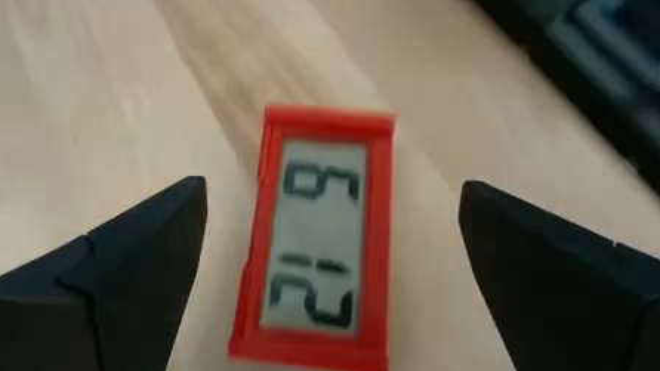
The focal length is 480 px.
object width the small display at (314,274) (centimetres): 2.3
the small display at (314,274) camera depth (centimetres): 11.6
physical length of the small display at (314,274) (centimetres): 4.7
